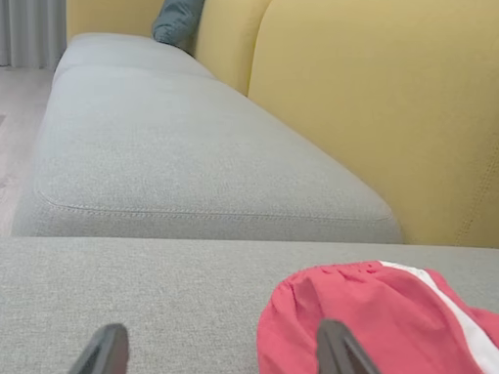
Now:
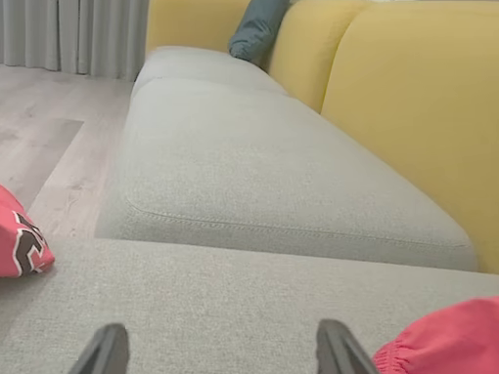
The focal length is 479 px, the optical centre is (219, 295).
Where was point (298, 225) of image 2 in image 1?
[222, 209]
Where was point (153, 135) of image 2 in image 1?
[69, 125]
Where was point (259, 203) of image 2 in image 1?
[181, 189]
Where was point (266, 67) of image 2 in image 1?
[192, 51]
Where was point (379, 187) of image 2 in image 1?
[302, 166]
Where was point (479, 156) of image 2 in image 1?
[397, 130]
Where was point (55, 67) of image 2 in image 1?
out of view
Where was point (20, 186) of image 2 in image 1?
out of view
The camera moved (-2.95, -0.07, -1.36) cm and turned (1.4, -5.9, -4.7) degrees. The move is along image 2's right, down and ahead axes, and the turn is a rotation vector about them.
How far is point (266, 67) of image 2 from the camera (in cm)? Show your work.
Same point in image 1: (192, 51)
Lens distortion: small
Corrected for the turn = (192, 51) rotated by (-1.4, 5.9, 4.7) degrees = (261, 66)
Parallax in x = 261 - 266 = -5 px, too small to triangulate
Estimated depth: about 237.1 cm
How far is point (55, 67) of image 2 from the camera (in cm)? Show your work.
Same point in image 1: out of view, so can't triangulate
Estimated depth: about 347.4 cm
